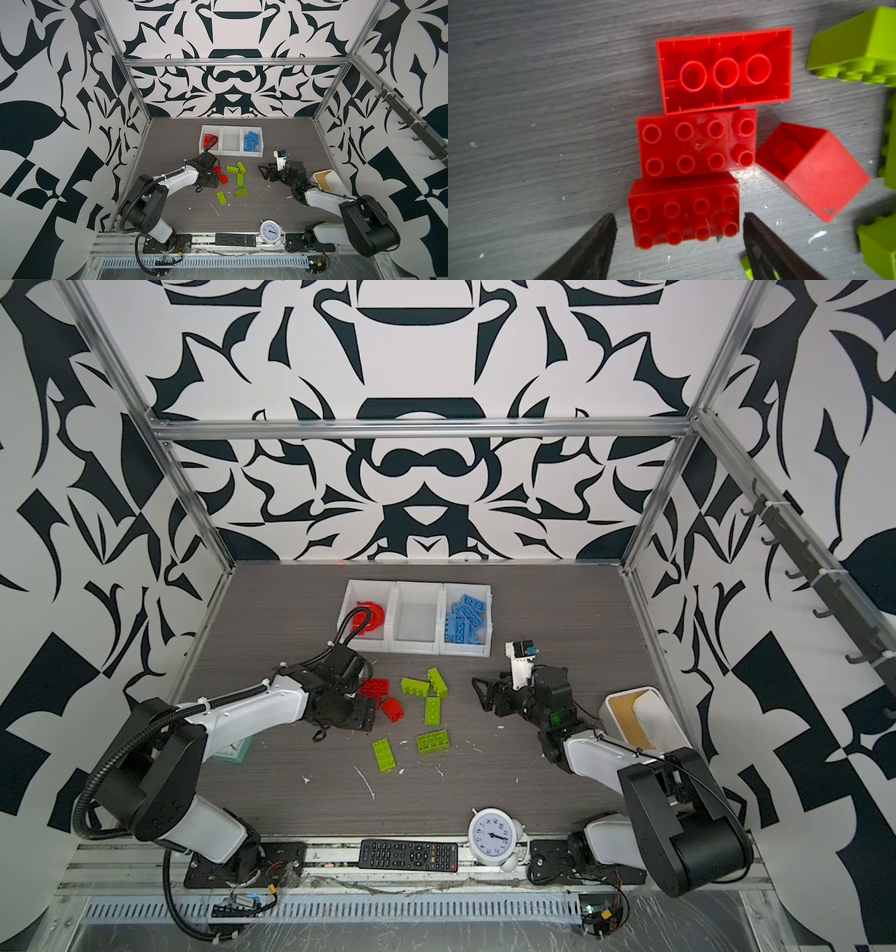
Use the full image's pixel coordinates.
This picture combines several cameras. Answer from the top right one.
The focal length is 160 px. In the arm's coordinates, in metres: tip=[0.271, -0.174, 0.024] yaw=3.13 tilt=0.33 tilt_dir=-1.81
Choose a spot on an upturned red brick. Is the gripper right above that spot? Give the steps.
Upturned red brick: pixel (724, 70)
Going straight down, the gripper lands at: (676, 223)
Offset right in the image ≈ 0.024 m
Offset up in the image ≈ 0.081 m
Image right, in the arm's axes = (cos(yaw), sin(yaw)) = (cos(3.13), sin(3.13)) = (-1.000, 0.012)
Image up, in the arm's axes = (-sin(yaw), cos(yaw)) = (-0.012, -1.000)
Move = offset right × image right + offset up × image up = 0.024 × (-1.000, 0.012) + 0.081 × (-0.012, -1.000) = (-0.025, -0.081) m
Goal = tip + move = (0.271, -0.174) + (-0.025, -0.081) = (0.246, -0.255) m
Length of the move = √((-0.025)² + (-0.081)²) = 0.085 m
Lined up (within 0.02 m)? 0.085 ≥ 0.02, so no
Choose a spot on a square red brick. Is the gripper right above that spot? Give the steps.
Square red brick: pixel (811, 169)
Going straight down, the gripper lands at: (676, 223)
Offset right in the image ≈ 0.067 m
Offset up in the image ≈ 0.036 m
Image right, in the arm's axes = (cos(yaw), sin(yaw)) = (cos(3.13), sin(3.13)) = (-1.000, 0.012)
Image up, in the arm's axes = (-sin(yaw), cos(yaw)) = (-0.012, -1.000)
Move = offset right × image right + offset up × image up = 0.067 × (-1.000, 0.012) + 0.036 × (-0.012, -1.000) = (-0.067, -0.035) m
Goal = tip + move = (0.271, -0.174) + (-0.067, -0.035) = (0.204, -0.209) m
Length of the move = √((-0.067)² + (-0.035)²) = 0.076 m
Lined up (within 0.02 m)? 0.076 ≥ 0.02, so no
